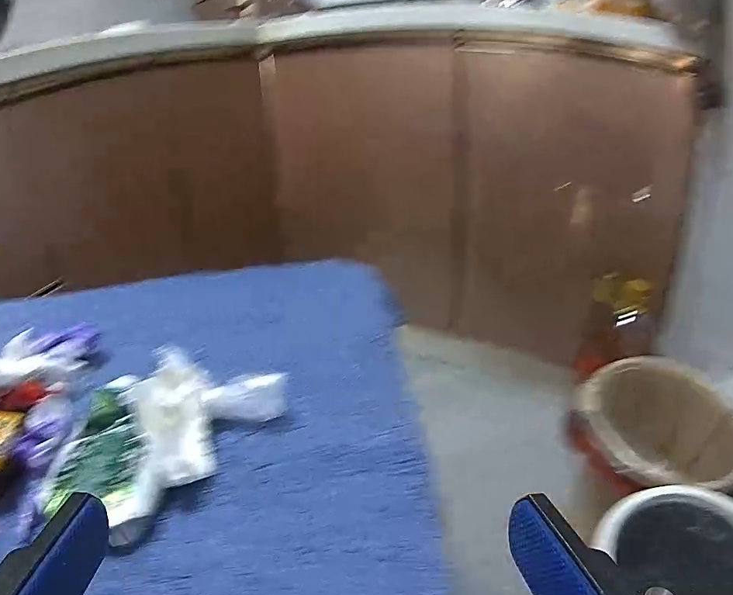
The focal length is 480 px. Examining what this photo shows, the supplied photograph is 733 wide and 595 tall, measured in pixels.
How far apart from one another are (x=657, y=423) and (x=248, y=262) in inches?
36.23

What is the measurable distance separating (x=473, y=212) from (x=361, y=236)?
27.3cm

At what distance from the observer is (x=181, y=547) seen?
0.702 ft

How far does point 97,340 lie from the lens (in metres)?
0.40

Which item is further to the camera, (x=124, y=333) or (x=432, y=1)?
(x=432, y=1)

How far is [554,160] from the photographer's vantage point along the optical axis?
2.664 ft

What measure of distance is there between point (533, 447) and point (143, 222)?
863 millimetres

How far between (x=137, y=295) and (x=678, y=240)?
2.896ft

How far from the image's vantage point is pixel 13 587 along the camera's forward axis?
0.05m

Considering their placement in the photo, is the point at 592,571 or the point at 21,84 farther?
the point at 21,84

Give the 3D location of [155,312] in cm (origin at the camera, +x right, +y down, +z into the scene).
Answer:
(-21.1, 1.1, 44.6)

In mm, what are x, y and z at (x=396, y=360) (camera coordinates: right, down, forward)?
(24, 48, 367)

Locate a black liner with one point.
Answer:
[697,566]

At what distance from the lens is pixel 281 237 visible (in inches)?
46.60

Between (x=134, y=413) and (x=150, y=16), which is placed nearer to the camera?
(x=134, y=413)

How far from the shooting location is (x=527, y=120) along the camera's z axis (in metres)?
0.80

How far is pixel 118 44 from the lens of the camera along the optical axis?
63.8cm

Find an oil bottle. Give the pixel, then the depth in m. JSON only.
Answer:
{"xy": [613, 318], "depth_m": 0.791}

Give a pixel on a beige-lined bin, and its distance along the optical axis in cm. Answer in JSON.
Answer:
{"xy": [659, 427], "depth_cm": 68.6}

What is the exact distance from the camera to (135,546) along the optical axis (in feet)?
0.69
